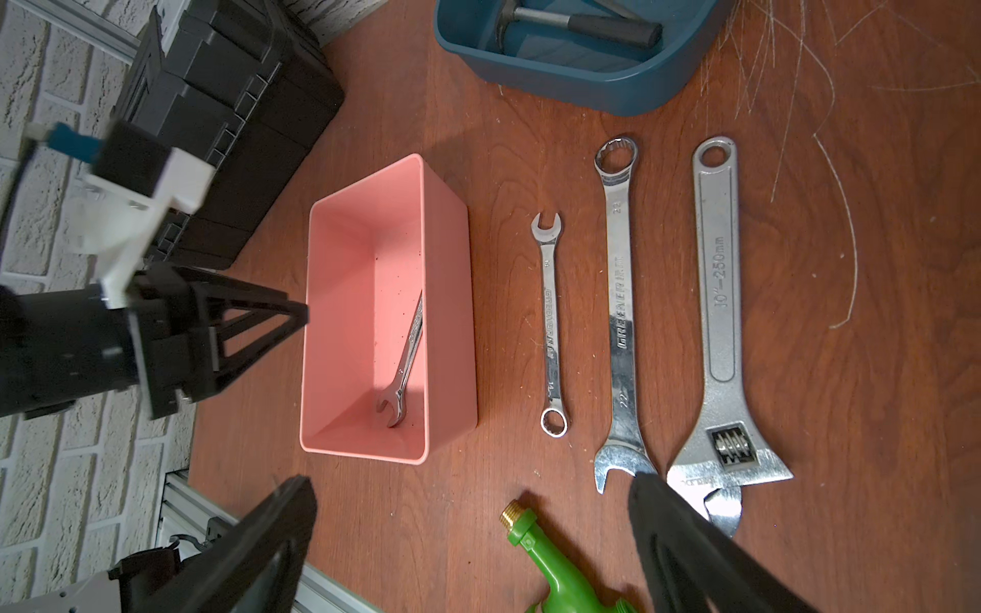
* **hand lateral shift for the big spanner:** 10.7 centimeters right
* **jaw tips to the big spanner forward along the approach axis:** 17.4 centimeters
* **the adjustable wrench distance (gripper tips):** 21.0 centimeters
